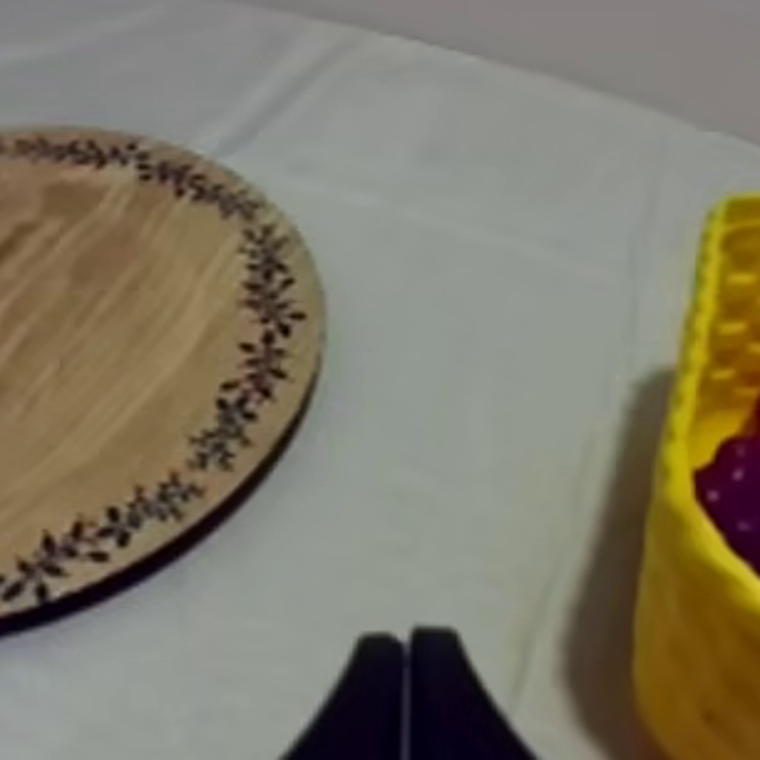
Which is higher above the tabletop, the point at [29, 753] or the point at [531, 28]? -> the point at [531, 28]
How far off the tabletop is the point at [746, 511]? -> 40mm
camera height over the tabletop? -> 261mm
